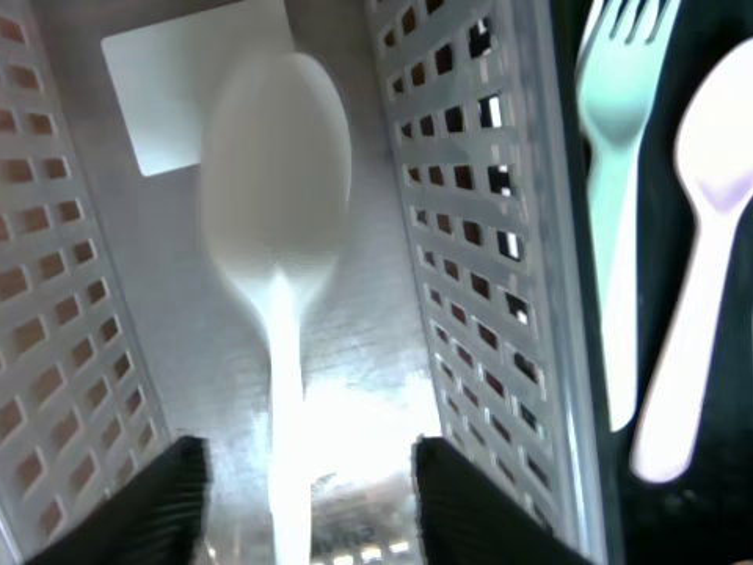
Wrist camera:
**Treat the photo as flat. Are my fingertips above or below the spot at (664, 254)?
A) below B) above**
A)

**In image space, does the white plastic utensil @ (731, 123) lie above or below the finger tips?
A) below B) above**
B)

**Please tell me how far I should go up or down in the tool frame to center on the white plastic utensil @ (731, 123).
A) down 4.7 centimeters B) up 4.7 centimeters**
B)

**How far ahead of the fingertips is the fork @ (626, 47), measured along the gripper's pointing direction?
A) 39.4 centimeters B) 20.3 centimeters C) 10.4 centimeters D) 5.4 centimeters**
C)

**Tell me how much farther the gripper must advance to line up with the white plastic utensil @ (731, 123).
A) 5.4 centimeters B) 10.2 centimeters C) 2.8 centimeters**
B)

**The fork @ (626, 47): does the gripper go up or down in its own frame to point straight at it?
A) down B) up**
B)

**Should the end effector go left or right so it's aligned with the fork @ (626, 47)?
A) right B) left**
A)

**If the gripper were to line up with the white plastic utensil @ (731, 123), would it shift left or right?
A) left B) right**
B)

